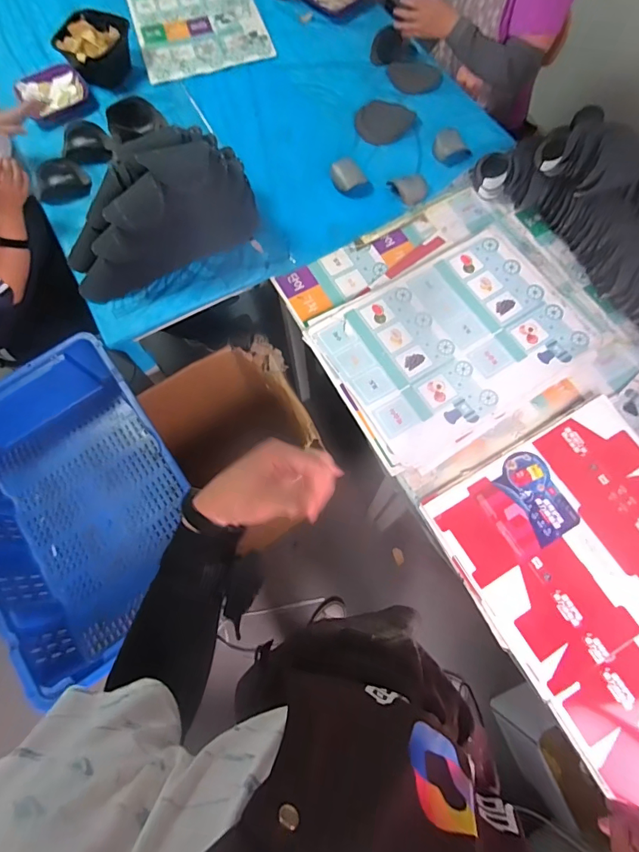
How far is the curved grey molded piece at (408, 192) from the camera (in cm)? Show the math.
Edges: (395, 194), (424, 179)
Actual size ≈ 8.4 cm
Apparent size = sqrt((424 - 395)^2 + (194 - 179)^2) = 33 px
Focal length ≈ 440 px
Distance from the camera = focal length * actual size / apparent size = 440 * 8.4 / 33 = 112.0 cm
